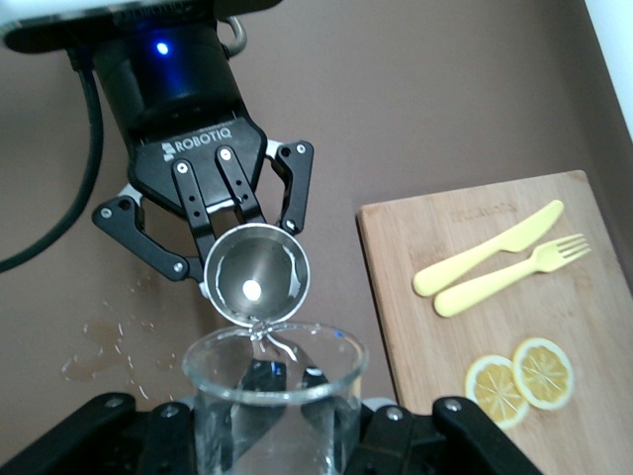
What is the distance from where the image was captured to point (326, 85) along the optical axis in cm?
39.9

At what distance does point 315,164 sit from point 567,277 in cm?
26.1

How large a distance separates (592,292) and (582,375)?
7.7 centimetres

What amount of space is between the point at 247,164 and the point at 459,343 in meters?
0.243

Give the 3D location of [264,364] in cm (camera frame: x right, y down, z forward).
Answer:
(-2.0, 4.5, 13.8)

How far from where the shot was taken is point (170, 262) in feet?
0.651

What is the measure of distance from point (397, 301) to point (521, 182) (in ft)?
0.578

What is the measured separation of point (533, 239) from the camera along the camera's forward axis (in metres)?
0.355

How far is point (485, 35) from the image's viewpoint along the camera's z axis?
43.2 centimetres

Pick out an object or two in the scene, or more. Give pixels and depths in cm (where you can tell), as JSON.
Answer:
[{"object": "glass beaker", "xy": [275, 397]}, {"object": "table", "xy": [104, 341], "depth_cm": 32.4}]

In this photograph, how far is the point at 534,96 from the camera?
0.419 m

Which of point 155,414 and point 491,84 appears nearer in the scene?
point 155,414

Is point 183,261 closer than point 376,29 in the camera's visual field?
Yes

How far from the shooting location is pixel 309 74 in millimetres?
400

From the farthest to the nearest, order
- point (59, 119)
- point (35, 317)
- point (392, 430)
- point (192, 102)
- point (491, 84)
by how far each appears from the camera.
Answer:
point (491, 84) → point (59, 119) → point (35, 317) → point (192, 102) → point (392, 430)

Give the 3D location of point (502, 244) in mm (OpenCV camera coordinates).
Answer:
(170, 5, 352)

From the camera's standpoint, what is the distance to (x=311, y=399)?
0.108 m

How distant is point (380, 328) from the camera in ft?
1.141
